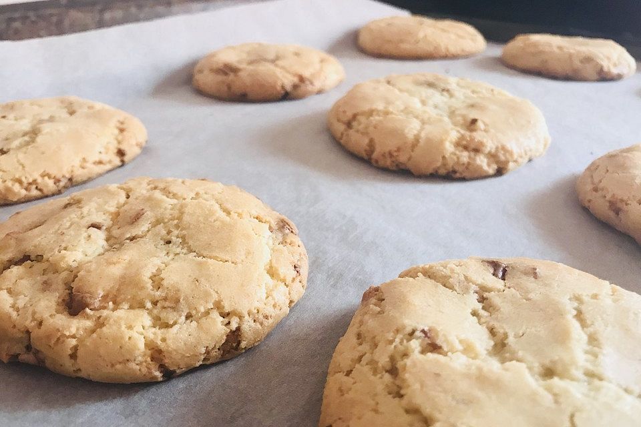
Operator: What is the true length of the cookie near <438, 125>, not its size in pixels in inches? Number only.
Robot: 3.1
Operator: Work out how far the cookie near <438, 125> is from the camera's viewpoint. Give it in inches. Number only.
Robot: 11.2
